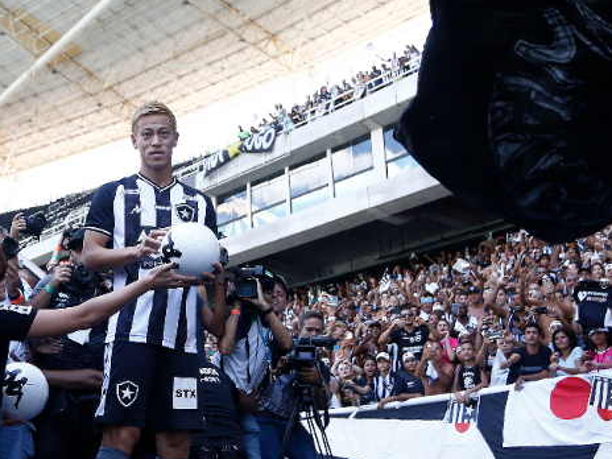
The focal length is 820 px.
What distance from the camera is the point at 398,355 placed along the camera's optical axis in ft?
32.6

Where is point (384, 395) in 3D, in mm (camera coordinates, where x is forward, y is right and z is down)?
(9007, 838, 1785)

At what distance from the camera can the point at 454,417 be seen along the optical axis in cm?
644

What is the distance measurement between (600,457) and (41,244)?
2787 centimetres

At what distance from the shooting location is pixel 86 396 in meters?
3.93

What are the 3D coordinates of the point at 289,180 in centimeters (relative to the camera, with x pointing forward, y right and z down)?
(2464, -51, -148)

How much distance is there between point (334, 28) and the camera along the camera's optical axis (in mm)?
26165

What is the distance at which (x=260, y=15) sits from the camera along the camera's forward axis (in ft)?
83.2

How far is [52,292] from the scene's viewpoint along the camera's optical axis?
3.56 metres

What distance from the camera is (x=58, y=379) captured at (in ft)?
12.3

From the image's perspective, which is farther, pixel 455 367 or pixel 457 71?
pixel 455 367

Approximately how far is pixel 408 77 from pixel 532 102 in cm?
1898

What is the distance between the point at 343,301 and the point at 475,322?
723 centimetres

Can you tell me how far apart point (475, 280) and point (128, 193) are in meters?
9.84

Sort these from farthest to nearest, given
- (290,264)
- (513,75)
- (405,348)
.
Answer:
(290,264) > (405,348) > (513,75)

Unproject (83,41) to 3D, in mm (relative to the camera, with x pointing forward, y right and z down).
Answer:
(25813, -7100, -6002)

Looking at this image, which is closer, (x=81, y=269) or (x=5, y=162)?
(x=81, y=269)

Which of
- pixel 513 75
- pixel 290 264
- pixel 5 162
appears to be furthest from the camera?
pixel 5 162

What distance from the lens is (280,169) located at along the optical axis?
24.9 meters

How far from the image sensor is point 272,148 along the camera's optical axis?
81.2ft

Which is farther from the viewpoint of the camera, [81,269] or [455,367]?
[455,367]

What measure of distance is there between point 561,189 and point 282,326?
6.72 feet

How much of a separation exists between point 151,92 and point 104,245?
84.1 feet
